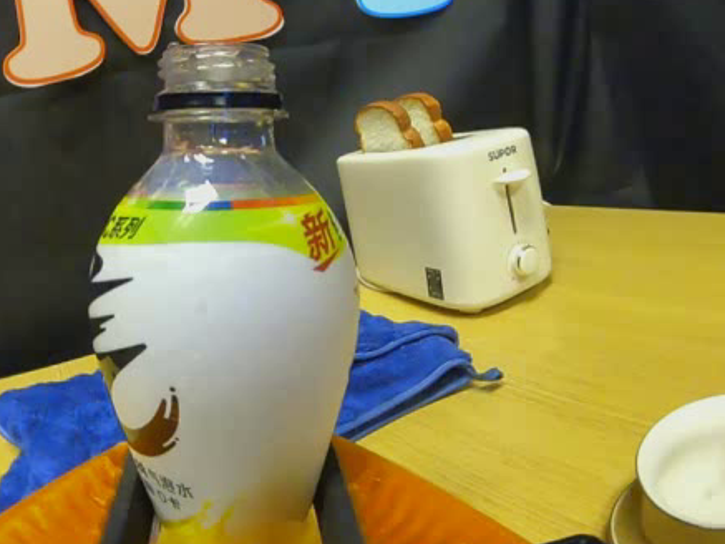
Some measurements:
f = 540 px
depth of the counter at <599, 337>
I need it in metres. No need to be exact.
0.42 m

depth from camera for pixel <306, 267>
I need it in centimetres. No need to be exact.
10 cm

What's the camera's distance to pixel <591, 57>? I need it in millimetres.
943 mm

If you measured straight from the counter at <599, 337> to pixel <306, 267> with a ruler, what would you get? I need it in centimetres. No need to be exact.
39 cm

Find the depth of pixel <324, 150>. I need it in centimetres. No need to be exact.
71 cm

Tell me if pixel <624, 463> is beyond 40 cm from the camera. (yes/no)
No

